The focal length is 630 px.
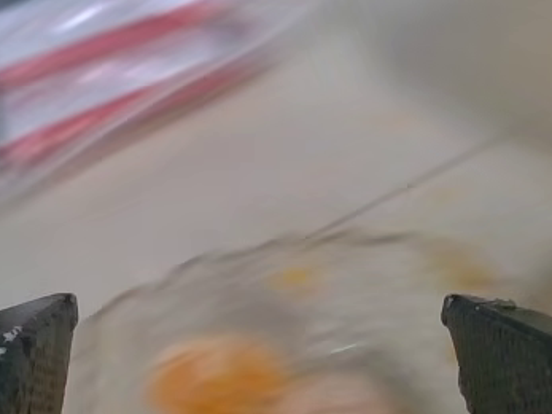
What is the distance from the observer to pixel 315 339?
0.282 meters

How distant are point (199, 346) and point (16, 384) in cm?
21.8

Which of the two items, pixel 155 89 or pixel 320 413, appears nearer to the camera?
pixel 320 413

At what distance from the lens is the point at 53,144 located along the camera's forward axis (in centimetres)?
39.0

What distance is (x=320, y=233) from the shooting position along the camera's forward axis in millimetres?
342

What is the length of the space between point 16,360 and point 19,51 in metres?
0.393

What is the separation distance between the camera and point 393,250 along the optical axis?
32.7 cm

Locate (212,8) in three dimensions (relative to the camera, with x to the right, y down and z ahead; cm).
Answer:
(-4.3, -13.0, 42.4)

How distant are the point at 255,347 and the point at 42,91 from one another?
0.237m

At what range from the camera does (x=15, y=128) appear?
393 mm

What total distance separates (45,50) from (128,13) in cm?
6.0

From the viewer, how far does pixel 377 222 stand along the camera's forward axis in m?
0.341

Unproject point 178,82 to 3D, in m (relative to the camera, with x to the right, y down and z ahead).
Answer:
(-0.063, -0.080, 0.406)

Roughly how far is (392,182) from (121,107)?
0.173 metres

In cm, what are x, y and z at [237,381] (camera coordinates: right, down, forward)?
(-1.7, 7.7, 27.0)

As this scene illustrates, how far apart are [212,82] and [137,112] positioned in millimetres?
54

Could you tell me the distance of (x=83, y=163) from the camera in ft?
1.366

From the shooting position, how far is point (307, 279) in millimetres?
322

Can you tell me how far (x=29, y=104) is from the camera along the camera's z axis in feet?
1.318
